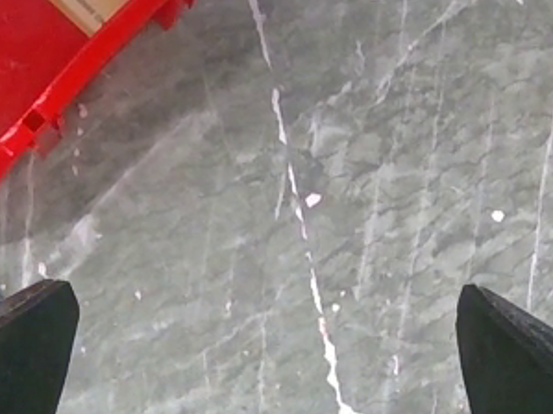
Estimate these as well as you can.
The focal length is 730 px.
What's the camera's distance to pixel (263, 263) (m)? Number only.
0.389
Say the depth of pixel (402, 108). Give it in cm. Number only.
41.2
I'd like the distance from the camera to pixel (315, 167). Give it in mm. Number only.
398
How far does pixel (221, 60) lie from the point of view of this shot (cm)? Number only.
39.0
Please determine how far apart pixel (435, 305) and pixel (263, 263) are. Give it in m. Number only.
0.103
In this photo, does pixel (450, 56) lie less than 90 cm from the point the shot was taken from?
Yes
